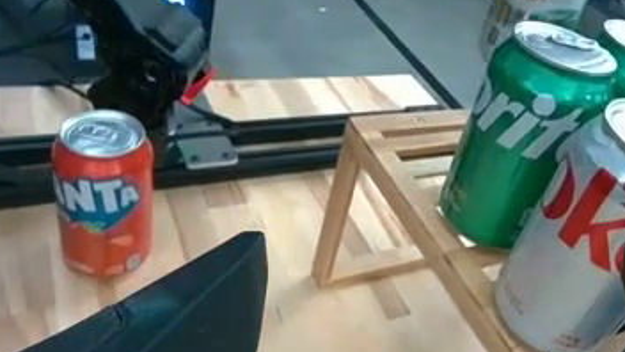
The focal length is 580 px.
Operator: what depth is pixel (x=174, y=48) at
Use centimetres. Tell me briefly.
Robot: The range from the camera to pixel (x=174, y=48) is 48.6 centimetres.
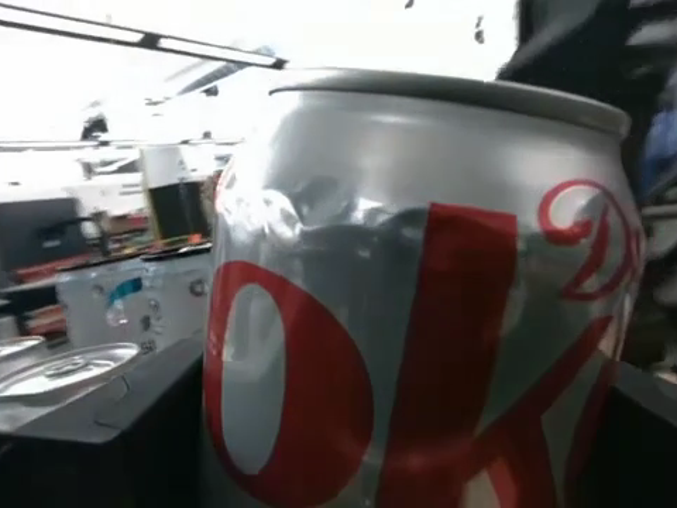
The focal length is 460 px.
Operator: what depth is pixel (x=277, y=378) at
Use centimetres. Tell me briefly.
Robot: The range from the camera to pixel (x=277, y=378) is 6.3 centimetres.
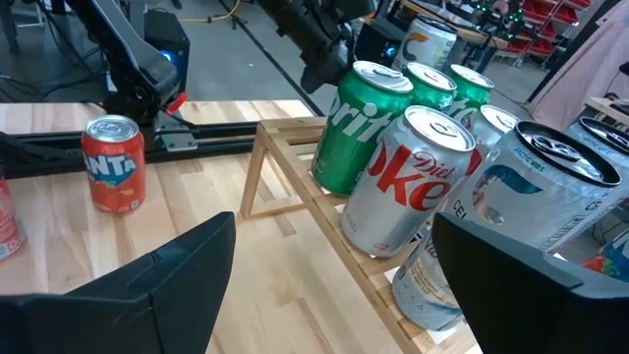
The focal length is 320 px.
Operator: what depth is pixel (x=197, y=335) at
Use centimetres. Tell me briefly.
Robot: The range from the camera to pixel (x=197, y=335) is 7.8 centimetres.
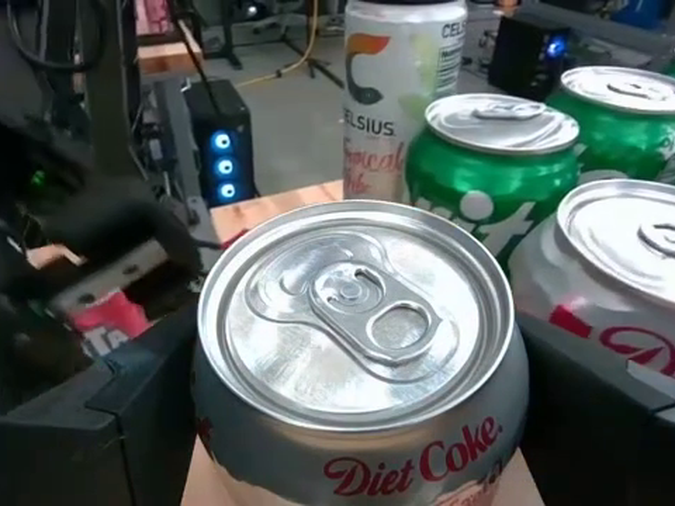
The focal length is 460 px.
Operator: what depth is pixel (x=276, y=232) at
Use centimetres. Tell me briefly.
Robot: The range from the camera to pixel (x=276, y=232) is 9.3 centimetres.
